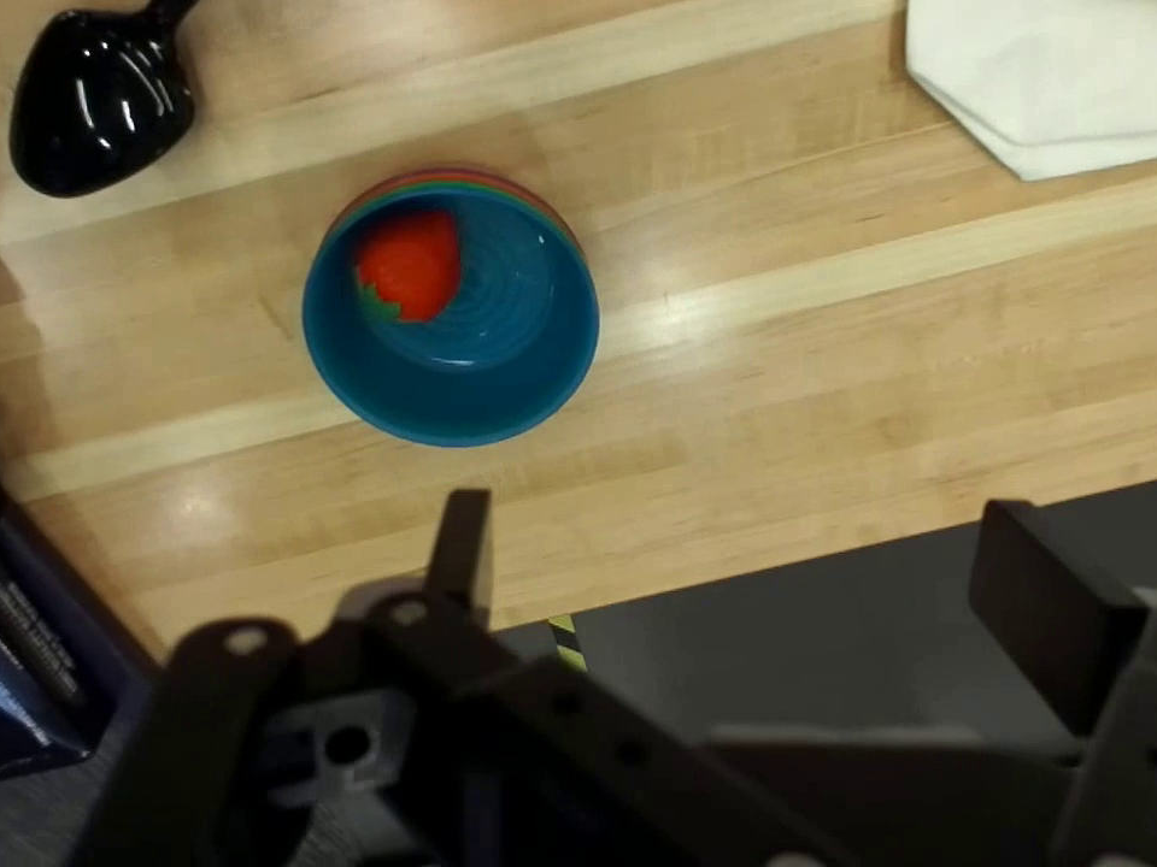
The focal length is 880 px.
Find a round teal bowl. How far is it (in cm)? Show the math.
Position in the image: (456, 403)
Edge pixels: (450, 167), (450, 447)
Span in pixels = 447 - 167 = 280 px
Real span: about 12.3 cm
Depth = focal length * real span / span in pixels = 880 * 12.3 / 280 = 38.7 cm
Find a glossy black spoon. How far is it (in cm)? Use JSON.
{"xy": [100, 101], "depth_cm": 33.4}
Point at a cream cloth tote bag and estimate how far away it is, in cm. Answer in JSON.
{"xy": [1119, 84], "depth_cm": 39.4}
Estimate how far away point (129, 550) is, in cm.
48.9
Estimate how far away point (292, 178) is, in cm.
38.7
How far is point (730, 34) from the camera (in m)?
0.372
